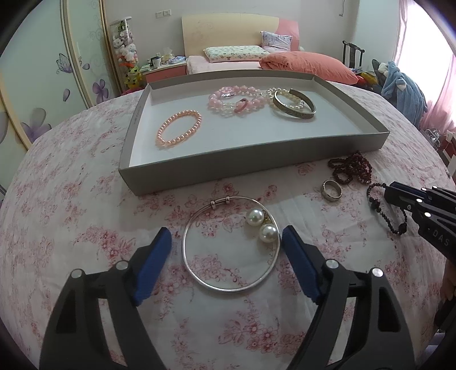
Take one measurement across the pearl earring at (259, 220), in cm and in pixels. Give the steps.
True size ≈ 2.7 cm
Edge pixels: (251, 210), (274, 240)
Size in the image = √((274 - 251)² + (240 - 210)²) = 38 px
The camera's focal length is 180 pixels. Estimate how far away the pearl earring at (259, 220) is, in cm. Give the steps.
Depth = focal length × true size / size in the image = 180 × 2.7 / 38 = 12.8 cm
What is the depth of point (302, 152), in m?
0.145
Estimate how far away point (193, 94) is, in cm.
25.3
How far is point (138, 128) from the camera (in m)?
0.171
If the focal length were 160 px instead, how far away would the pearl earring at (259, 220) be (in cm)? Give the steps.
Depth = focal length × true size / size in the image = 160 × 2.7 / 38 = 11.4 cm
